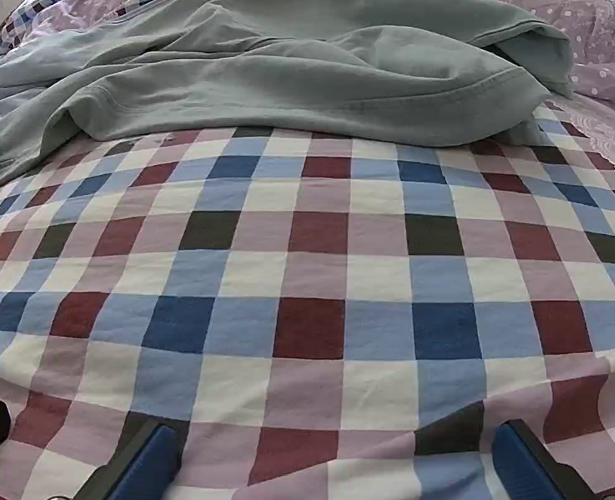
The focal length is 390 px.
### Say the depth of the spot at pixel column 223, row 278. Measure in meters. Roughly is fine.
0.15 meters

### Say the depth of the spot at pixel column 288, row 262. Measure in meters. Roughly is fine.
0.16 meters

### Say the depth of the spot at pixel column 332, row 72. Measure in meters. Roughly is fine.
0.24 meters

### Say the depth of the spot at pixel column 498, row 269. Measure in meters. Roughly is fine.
0.15 meters

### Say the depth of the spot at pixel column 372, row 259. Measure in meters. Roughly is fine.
0.16 meters

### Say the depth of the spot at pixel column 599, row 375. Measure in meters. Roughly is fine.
0.10 meters

